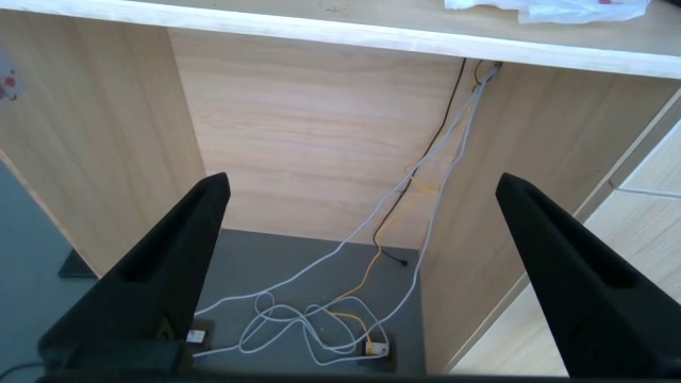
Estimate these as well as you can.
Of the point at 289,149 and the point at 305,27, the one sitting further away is the point at 289,149.
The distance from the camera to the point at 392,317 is 120.9 cm.
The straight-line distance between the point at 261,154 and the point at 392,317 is 68.4 cm.
